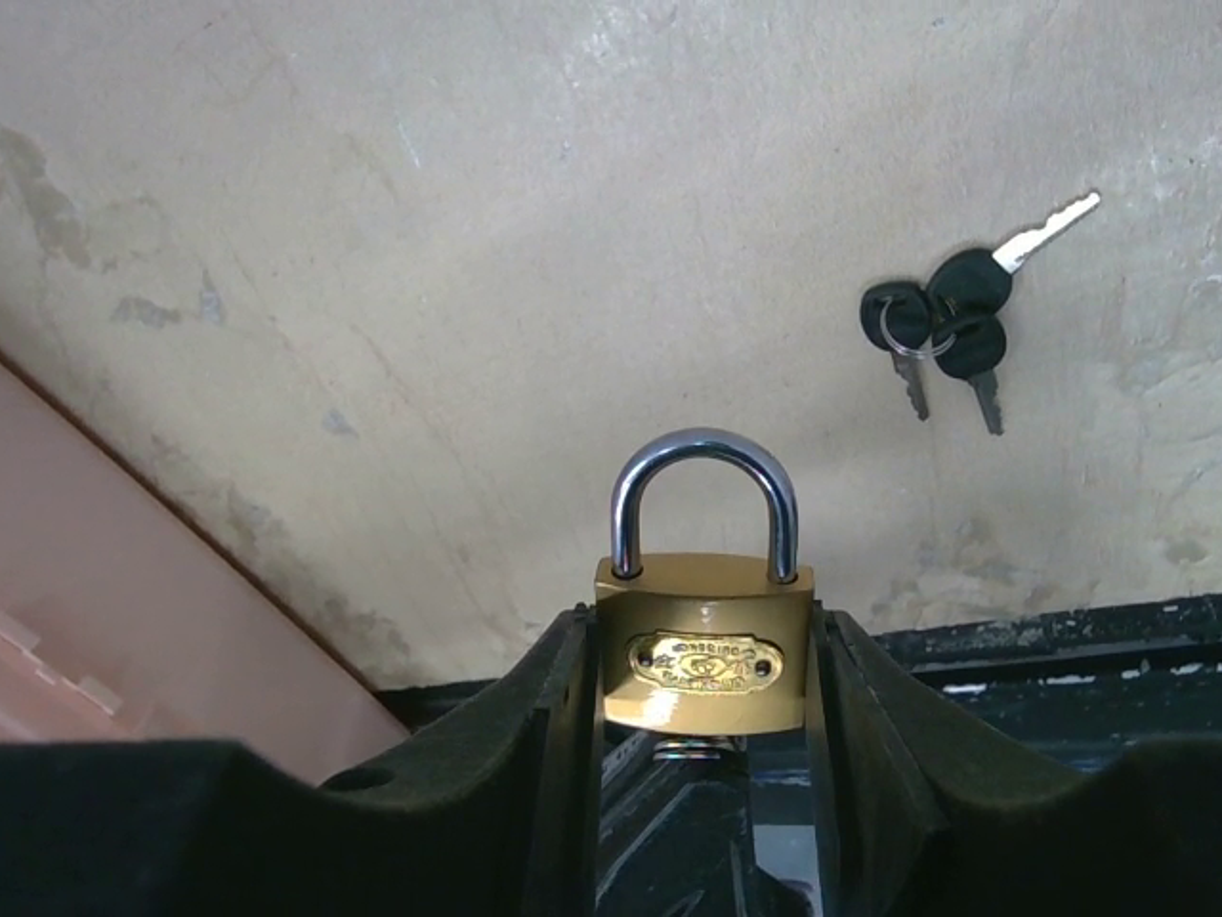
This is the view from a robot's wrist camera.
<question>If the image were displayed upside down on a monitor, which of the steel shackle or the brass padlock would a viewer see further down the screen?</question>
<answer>the steel shackle</answer>
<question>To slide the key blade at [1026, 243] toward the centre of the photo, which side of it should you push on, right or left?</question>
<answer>right</answer>
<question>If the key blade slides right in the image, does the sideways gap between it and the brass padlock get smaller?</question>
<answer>no</answer>
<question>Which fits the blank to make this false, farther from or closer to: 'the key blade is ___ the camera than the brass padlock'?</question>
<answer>closer to</answer>
